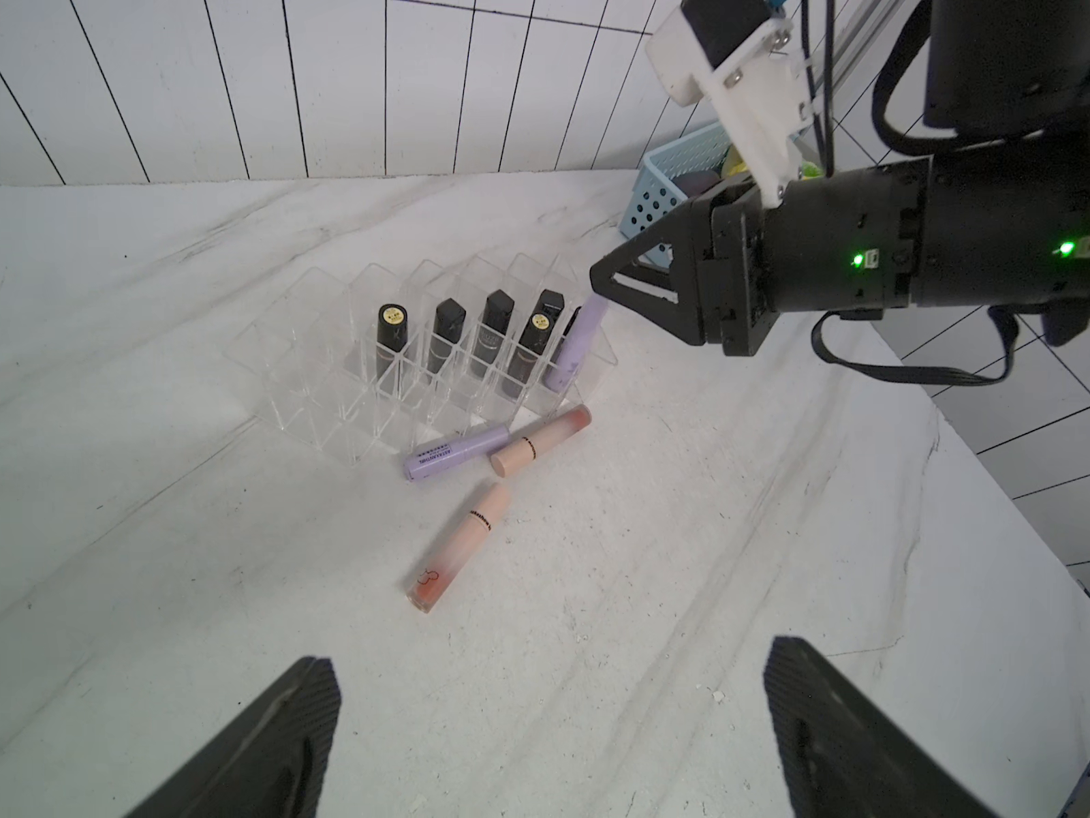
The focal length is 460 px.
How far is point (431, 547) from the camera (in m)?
0.31
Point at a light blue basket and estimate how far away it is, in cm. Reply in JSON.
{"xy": [654, 194], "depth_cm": 46.8}
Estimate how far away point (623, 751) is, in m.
0.29
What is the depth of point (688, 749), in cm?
30.0
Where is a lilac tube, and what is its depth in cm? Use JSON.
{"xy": [436, 458], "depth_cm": 32.8}
